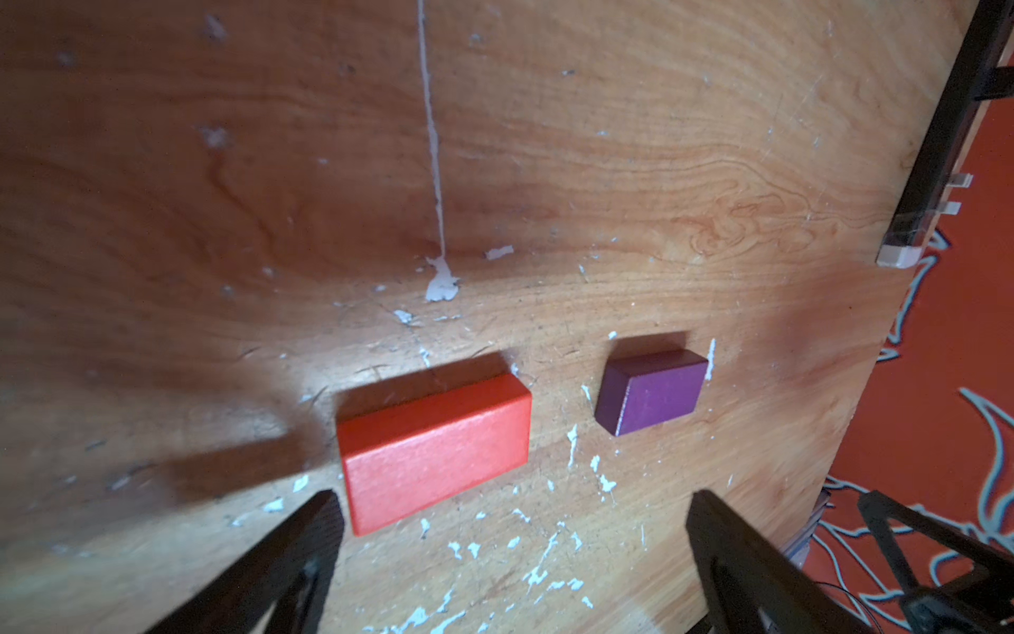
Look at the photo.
real length of the red block (mm)? Number only.
Answer: 59
What's the grasp width for the red block (mm)? Number only.
Answer: 32
